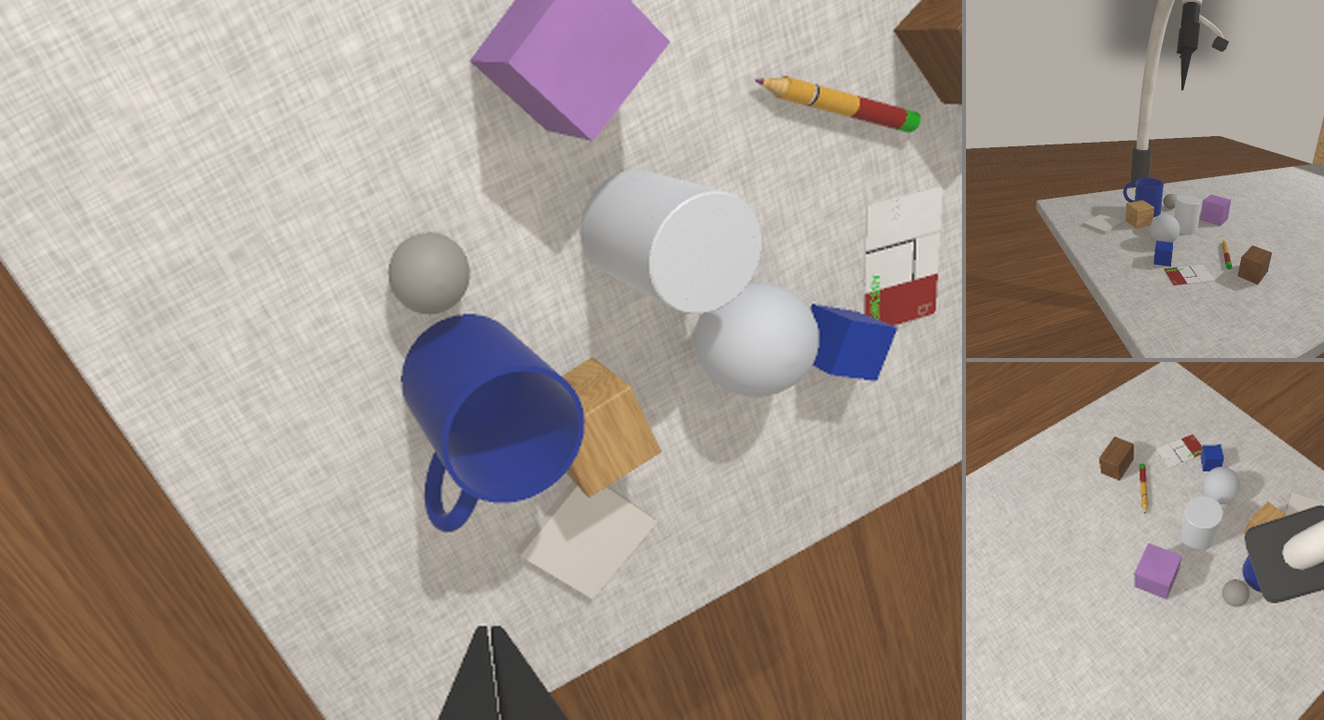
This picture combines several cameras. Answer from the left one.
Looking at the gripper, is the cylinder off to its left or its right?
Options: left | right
right
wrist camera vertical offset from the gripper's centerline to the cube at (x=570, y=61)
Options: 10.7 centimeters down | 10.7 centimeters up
10.7 centimeters up
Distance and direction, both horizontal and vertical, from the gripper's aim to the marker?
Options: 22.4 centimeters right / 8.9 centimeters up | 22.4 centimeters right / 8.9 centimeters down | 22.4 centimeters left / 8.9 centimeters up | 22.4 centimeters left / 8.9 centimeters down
22.4 centimeters right / 8.9 centimeters up
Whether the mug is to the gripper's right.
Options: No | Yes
Yes
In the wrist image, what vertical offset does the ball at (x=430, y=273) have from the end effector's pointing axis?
0.8 centimeters up
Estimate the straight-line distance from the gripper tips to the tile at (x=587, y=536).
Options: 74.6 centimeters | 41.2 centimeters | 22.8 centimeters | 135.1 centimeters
41.2 centimeters
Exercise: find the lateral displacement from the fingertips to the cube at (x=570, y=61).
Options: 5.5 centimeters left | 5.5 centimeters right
5.5 centimeters right
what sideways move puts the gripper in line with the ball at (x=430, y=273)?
0.8 centimeters left
